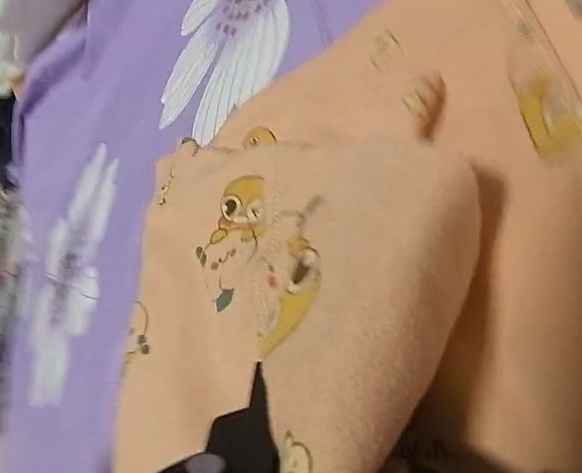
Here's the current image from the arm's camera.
Any idea how far the spot at pixel (44, 442) is from the orange garment at pixel (543, 283)? A rough figure will do.
19 in
is the spot at pixel (549, 418) more distant from the lens than the spot at pixel (558, 21)
no
Find the real distance, not the image one, between the spot at pixel (558, 21) and the spot at pixel (248, 472). A rough figure will do.
6 in
